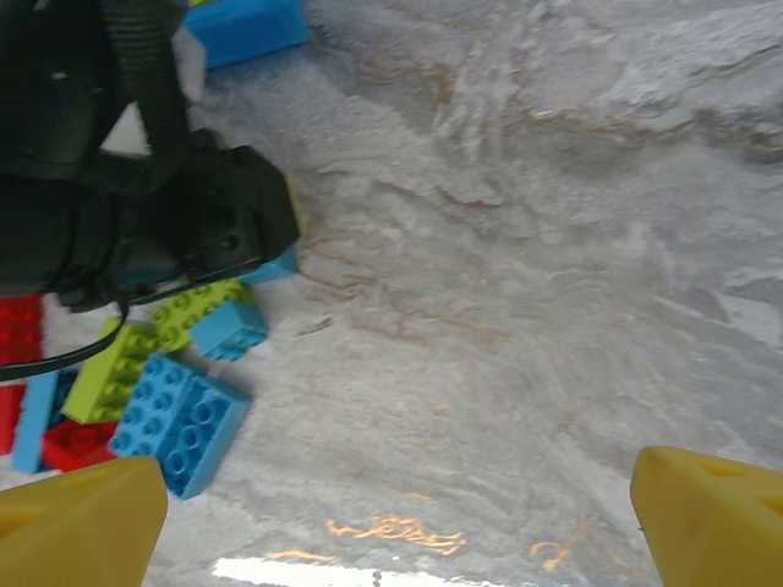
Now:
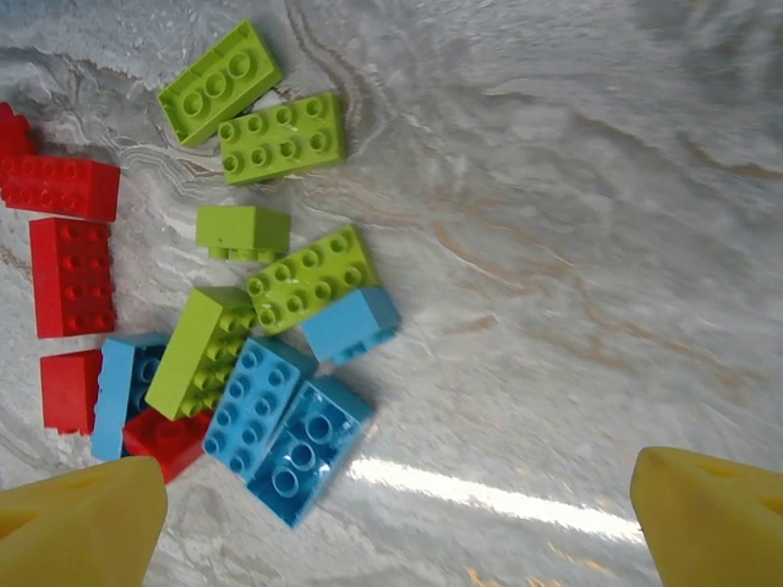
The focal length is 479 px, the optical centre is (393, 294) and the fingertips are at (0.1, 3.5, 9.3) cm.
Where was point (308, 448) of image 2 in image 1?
[194, 430]
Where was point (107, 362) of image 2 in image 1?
[30, 389]
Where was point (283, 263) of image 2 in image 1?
[180, 296]
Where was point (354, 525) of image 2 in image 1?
[236, 501]
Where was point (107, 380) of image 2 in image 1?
[30, 402]
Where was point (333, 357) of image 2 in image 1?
[211, 352]
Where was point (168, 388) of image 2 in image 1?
[82, 398]
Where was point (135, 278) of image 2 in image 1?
[62, 326]
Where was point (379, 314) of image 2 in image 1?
[246, 318]
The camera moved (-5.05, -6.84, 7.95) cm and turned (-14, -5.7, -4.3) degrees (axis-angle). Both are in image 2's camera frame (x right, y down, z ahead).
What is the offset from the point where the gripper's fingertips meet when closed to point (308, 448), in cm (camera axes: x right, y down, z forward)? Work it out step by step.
Match in image 1: (194, 430)
Lens distortion: small
Corrected for the turn = (194, 430) rotated by (14, 5.7, 4.3) degrees = (249, 295)
Shift in y = 295 - 448 = -153 px
Pixels from centre = 295 - 294 = 1 px
Depth = (focal length * move down - pixels from centre * move ahead) / shift = (479 * (-6.84) - 1 * 7.95) / (-153) = (-3276.36 - 7.95) / (-153) = -3284.31 / (-153) = 21.5 cm
Right of the camera = (x - centre x) * depth / focal length = (308 - 393) * 21.5 / 479 = -3.8 cm
Down from the camera = (y - centre y) * depth / focal length = (448 - 294) * 21.5 / 479 = 6.9 cm
Offset = (right, down, depth) - fingertips = (-3.8, 6.9, 21.5) - (0.1, 3.5, 9.3) = (-3.9, 3.4, 12.2) cm
Would the fingertips close on that exact spot? no
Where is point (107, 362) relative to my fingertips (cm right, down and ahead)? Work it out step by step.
Match in image 1: (30, 389)
Lens distortion: small
Corrected for the turn = (30, 389) rotated by (14, 5.7, 4.3) degrees = (102, 245)
Shift in y = 245 - 362 = -117 px
Pixels from centre = 245 - 294 = -49 px
Depth = (focal length * move down - pixels from centre * move ahead) / shift = (479 * (-6.84) - (-49) * 7.95) / (-117) = (-3276.36 - (-389.55)) / (-117) = -2886.81 / (-117) = 24.7 cm
Right of the camera: about -14.9 cm
Down from the camera: about 3.6 cm
Offset = (right, down, depth) - fingertips = (-14.9, 3.6, 24.7) - (0.1, 3.5, 9.3) = (-15.0, 0.1, 15.4) cm
Would the fingertips close on that exact spot? no
